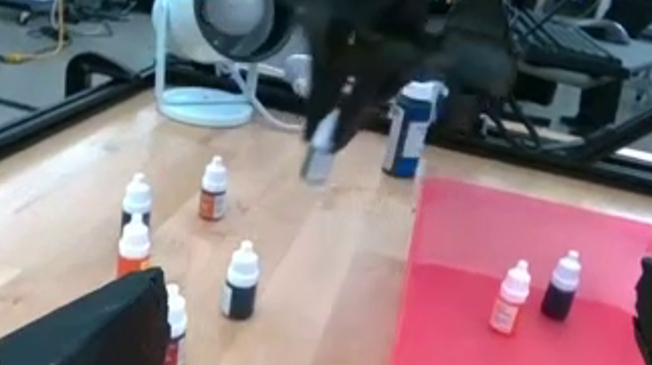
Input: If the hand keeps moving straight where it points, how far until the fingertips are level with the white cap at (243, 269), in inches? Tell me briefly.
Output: Around 9.4 in forward.
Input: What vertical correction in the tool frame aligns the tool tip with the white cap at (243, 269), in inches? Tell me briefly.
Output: It's 5.1 in down.
